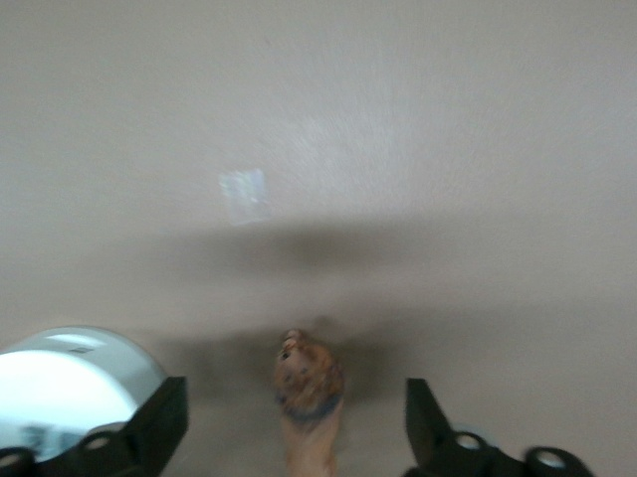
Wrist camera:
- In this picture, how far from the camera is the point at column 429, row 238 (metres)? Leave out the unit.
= 0.231
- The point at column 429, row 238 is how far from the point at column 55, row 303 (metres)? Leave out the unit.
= 0.231
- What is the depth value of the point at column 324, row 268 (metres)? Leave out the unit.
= 0.233
